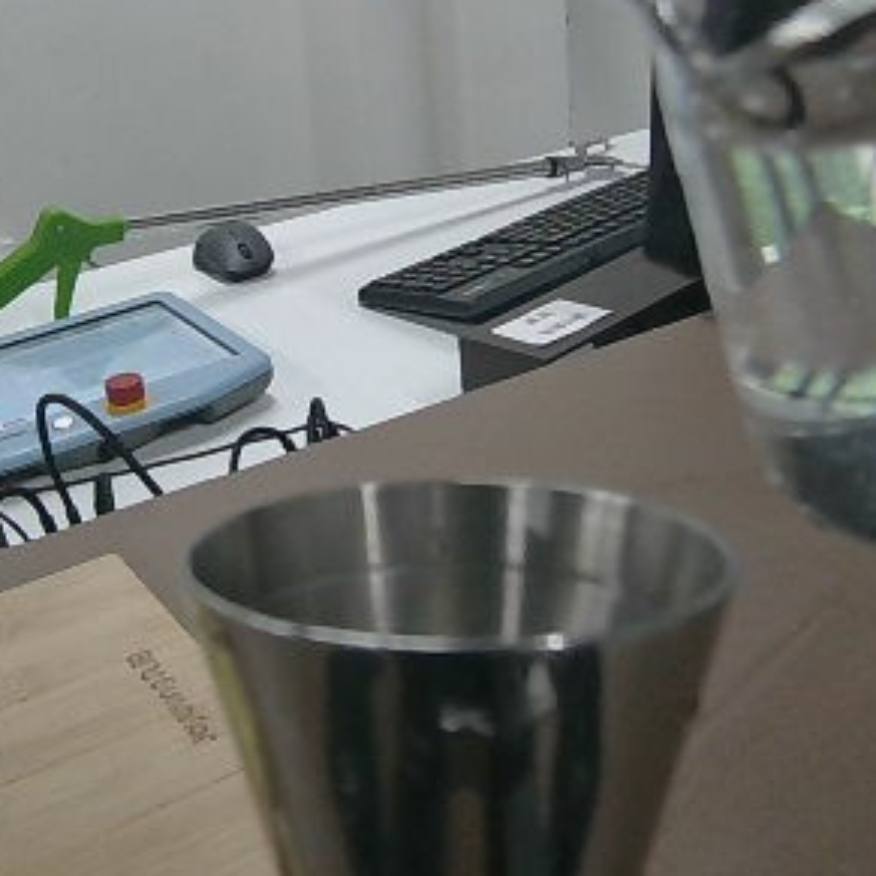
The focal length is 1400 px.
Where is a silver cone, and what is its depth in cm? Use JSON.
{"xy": [456, 666], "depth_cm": 13.7}
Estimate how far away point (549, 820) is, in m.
0.137
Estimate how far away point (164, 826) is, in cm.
47.8
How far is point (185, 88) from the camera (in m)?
2.821
